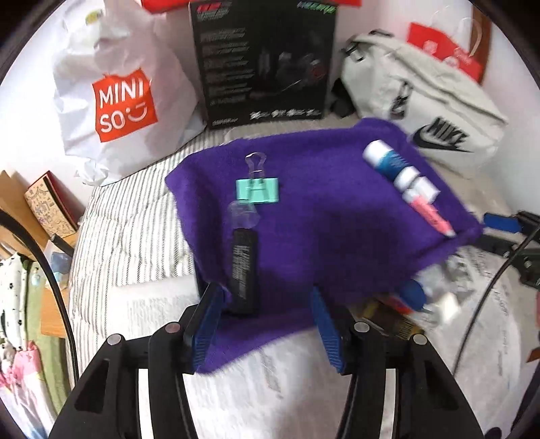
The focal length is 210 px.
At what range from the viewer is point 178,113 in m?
0.238

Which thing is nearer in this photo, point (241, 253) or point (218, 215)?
point (241, 253)

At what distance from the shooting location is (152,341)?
61mm

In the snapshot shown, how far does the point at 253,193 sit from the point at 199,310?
0.157m

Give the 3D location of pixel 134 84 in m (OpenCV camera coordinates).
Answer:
(-0.145, -0.164, 0.147)

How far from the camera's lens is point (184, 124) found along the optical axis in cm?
26.6

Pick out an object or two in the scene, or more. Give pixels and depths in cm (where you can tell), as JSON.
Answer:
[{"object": "white Miniso bag", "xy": [111, 101], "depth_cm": 15.2}, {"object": "clear cap", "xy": [244, 215]}, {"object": "teal binder clip", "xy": [258, 189], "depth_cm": 21.8}, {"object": "purple towel", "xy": [321, 209], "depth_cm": 21.9}, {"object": "black box", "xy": [263, 61], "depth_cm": 22.5}]

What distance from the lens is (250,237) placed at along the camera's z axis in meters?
0.193

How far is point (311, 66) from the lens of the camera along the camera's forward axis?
24.0 centimetres

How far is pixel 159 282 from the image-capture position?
7.15 inches

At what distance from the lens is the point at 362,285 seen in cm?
17.5

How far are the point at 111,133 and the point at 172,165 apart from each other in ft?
0.360

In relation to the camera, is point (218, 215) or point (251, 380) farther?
point (218, 215)

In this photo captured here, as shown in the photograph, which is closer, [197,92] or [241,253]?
[241,253]

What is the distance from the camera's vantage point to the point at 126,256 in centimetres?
20.0

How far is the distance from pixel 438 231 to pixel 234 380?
0.286 m

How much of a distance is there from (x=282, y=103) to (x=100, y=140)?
0.944 feet

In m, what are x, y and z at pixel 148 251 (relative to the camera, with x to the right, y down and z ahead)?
(-0.131, 0.018, 0.203)
